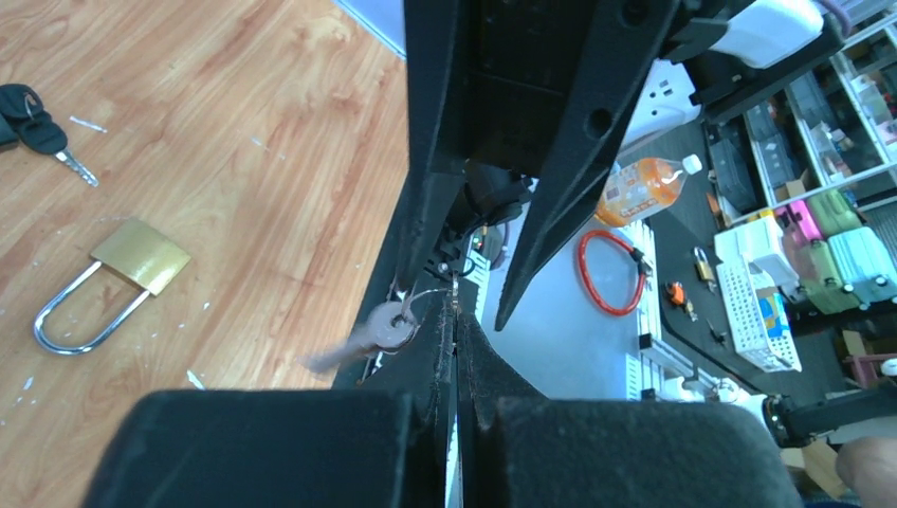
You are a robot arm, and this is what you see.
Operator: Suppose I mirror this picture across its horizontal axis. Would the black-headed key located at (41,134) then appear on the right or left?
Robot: Left.
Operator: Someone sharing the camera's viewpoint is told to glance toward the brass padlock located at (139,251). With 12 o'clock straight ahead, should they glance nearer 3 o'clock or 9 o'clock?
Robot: 9 o'clock.
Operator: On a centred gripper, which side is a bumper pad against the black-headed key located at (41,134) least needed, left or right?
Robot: Right.
